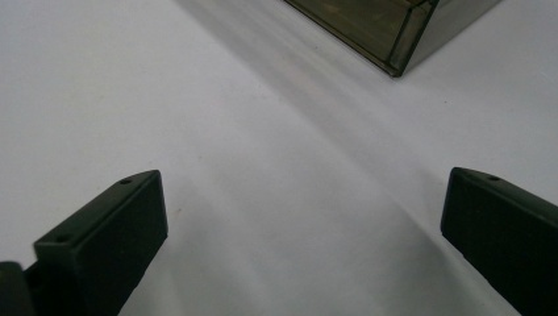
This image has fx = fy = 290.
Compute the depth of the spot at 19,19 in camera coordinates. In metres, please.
0.159

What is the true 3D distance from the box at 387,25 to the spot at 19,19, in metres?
0.196

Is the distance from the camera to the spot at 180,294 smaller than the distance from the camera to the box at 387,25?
Yes

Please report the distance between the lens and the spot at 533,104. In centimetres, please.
13.4

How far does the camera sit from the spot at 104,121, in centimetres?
12.6

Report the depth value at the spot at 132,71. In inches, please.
5.5

